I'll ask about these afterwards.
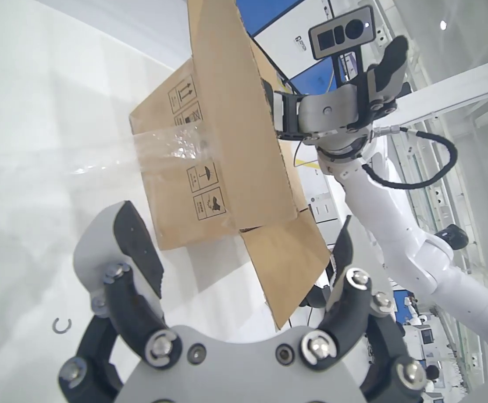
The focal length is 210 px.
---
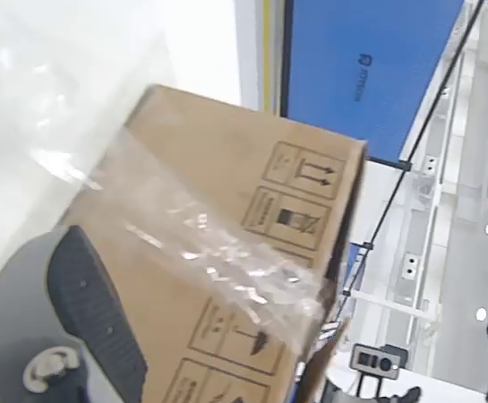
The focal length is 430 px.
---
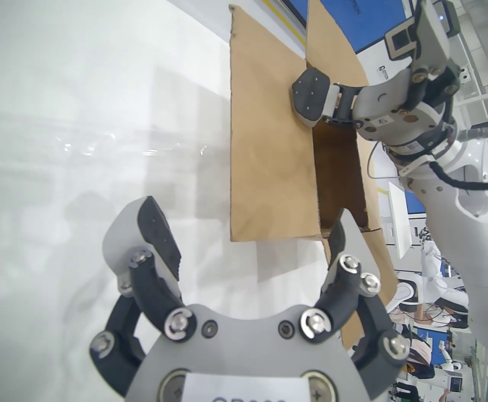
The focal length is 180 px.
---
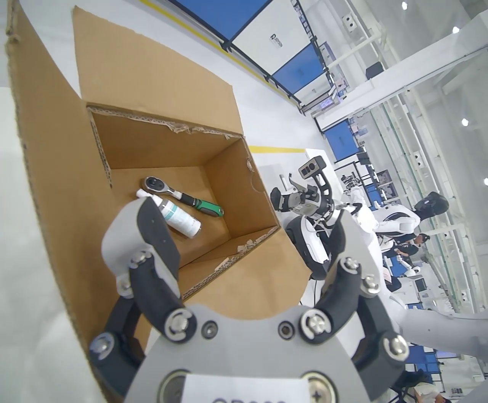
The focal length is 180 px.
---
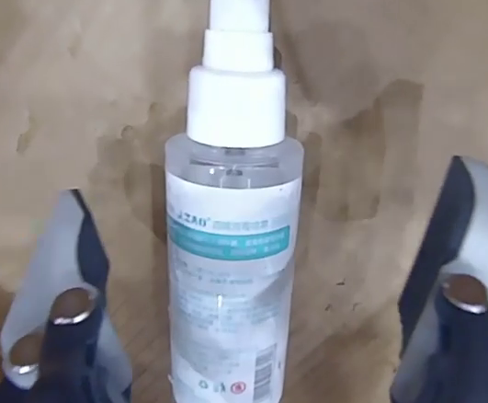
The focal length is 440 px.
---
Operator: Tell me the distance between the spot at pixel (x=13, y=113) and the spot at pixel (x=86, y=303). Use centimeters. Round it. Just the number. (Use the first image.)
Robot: 24
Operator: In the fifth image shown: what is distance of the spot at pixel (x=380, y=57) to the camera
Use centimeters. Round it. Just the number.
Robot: 14
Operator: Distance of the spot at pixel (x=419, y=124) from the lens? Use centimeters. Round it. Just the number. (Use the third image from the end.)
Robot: 16
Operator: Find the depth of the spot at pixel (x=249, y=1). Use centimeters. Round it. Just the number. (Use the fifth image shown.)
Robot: 11
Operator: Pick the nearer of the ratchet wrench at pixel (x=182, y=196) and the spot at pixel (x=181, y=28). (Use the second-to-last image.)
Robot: ratchet wrench at pixel (x=182, y=196)
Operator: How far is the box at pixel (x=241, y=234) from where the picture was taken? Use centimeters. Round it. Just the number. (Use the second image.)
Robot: 26
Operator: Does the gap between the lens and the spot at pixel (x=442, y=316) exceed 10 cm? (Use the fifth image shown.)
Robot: no
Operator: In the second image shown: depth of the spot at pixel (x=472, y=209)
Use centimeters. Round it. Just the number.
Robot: 679
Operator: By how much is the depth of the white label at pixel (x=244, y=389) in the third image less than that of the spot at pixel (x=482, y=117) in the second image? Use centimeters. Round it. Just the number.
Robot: 713
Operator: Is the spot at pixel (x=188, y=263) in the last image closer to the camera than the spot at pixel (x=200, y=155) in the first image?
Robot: yes
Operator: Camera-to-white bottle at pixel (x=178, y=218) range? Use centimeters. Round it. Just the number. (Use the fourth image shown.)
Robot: 35
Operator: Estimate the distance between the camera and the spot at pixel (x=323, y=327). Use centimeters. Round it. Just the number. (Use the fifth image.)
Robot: 18
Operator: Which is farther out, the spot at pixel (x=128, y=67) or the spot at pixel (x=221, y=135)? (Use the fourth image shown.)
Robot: spot at pixel (x=221, y=135)
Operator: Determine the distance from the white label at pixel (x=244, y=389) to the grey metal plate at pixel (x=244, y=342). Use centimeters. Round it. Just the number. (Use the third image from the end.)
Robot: 1
